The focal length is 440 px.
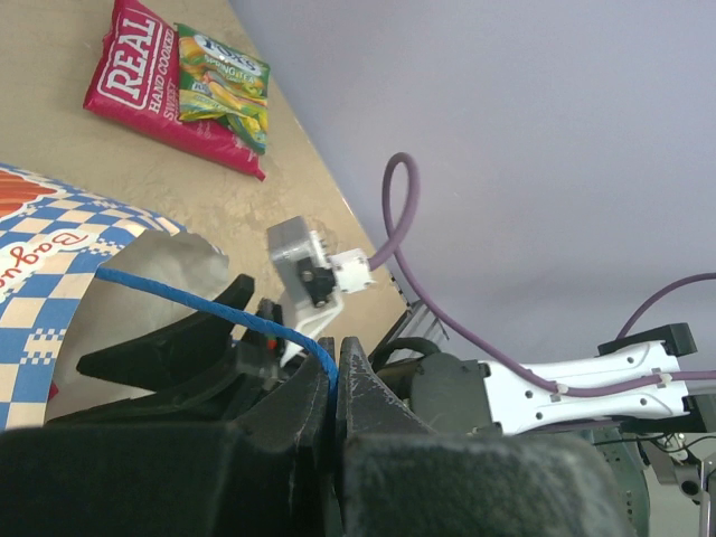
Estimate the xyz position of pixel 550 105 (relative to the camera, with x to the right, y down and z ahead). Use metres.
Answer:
(0.265, -0.236, 0.612)

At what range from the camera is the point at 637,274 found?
65.2cm

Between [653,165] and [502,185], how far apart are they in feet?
0.669

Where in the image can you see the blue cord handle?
[201,301]

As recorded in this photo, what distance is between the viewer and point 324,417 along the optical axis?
0.083m

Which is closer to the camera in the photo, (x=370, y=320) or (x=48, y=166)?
(x=48, y=166)

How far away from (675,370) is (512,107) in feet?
1.408

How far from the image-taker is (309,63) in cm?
76.3

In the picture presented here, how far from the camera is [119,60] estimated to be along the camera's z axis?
0.493m

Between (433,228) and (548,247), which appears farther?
(433,228)

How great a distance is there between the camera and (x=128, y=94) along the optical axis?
49.1 cm

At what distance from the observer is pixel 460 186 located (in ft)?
2.394

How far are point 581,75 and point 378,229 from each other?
417mm

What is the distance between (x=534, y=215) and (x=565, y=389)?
0.412 metres

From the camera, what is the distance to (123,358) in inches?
10.79

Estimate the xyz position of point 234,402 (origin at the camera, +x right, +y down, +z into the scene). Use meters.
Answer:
(-0.065, 0.066, 0.219)

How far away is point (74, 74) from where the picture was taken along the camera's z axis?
50.1 cm

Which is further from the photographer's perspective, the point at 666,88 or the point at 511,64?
the point at 511,64
